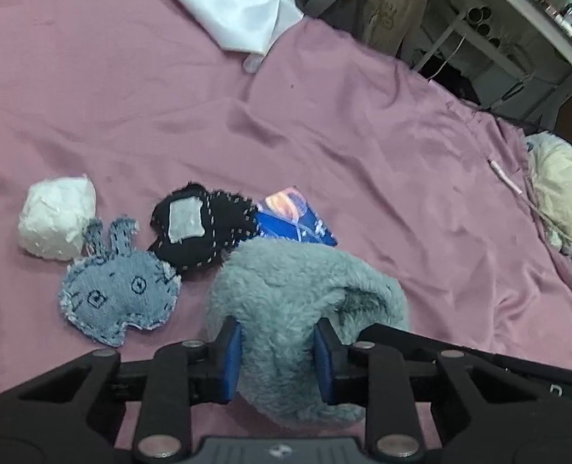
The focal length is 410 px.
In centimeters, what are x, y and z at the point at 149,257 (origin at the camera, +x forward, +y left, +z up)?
(22.2, 7.7, -1.4)

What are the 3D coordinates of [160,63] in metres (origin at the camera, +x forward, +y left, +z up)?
(0.332, 0.113, 0.152)

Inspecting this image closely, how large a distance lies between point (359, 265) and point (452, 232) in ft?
0.87

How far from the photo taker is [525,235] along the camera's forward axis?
488mm

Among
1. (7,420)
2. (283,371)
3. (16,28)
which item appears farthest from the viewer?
(16,28)

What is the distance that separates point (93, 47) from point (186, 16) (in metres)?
0.13

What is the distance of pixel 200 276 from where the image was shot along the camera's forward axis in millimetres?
239

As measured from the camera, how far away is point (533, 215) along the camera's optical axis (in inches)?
20.91

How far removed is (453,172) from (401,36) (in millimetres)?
538

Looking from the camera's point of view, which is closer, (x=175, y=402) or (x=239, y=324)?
(x=175, y=402)

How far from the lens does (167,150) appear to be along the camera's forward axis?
281mm

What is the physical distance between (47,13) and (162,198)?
245 mm

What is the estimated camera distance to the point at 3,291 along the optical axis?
18.3cm

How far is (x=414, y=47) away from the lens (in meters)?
0.87

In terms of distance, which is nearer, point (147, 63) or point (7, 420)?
point (7, 420)

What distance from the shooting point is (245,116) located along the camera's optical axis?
1.076 feet

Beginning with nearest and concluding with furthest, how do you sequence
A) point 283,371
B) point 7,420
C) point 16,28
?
point 7,420 < point 283,371 < point 16,28

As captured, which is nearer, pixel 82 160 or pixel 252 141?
pixel 82 160

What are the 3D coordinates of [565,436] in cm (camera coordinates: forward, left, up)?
(5.2, -4.9, -3.6)

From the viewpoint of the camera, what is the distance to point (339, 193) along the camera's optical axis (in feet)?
1.10

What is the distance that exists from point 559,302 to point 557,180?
213 millimetres

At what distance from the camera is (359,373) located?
0.10m

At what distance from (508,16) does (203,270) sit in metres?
1.05
